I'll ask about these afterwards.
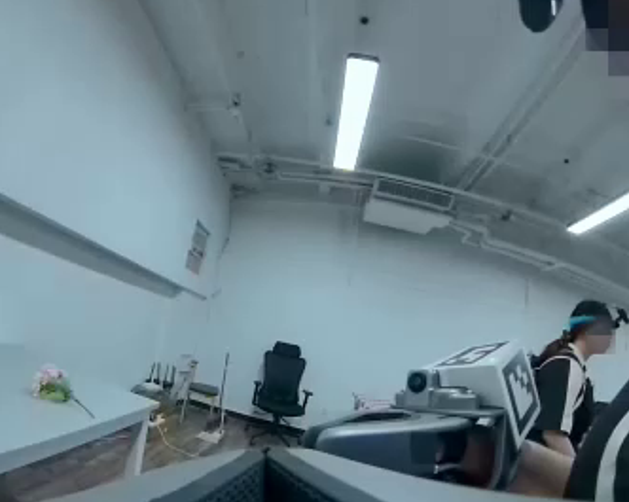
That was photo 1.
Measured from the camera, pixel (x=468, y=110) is 2.43 m away.
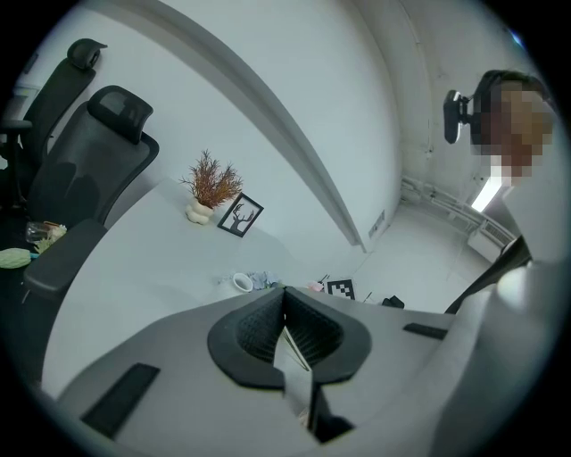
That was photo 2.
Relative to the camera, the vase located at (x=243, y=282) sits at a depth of 0.21 m.
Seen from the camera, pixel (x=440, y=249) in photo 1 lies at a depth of 3.82 m.
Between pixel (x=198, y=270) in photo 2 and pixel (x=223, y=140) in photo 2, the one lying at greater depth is pixel (x=223, y=140) in photo 2.
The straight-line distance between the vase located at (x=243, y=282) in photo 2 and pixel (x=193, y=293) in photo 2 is 0.13 m.
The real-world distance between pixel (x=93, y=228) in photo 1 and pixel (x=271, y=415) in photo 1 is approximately 2.71 m.
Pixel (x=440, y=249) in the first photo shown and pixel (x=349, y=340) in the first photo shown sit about 1.74 m from each other.
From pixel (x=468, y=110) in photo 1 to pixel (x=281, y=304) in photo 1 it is 2.80 m.
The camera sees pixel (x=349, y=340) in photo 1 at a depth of 3.34 m.
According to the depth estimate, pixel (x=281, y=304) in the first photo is 3.46 m from the camera.
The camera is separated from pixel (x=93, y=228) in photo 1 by 1.46 m.
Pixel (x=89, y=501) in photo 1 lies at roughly 0.04 m from the camera.
